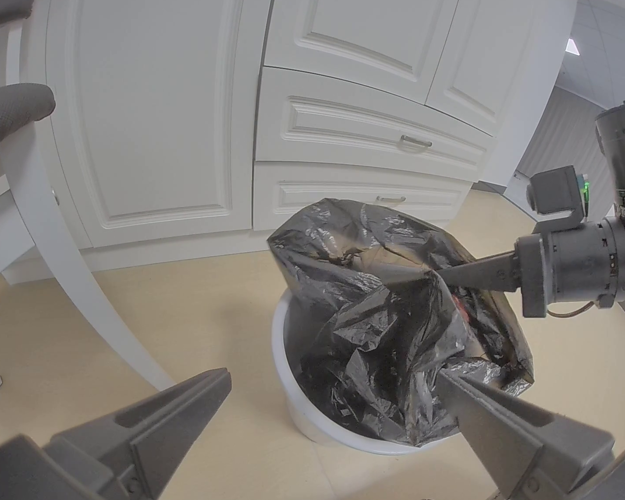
* **camera range gap the point at x=371, y=118 over the point at x=339, y=331 (mm):** 292
* **the point at x=310, y=189 depth from viewpoint (mm):** 546
* **the point at x=231, y=88 distance to camera (mm):** 348
* **the point at x=232, y=449 depth (from camera) (mm):** 269
* **depth to the point at x=387, y=244 (mm):** 186
* **the point at x=385, y=254 z distance from camera (mm):** 185
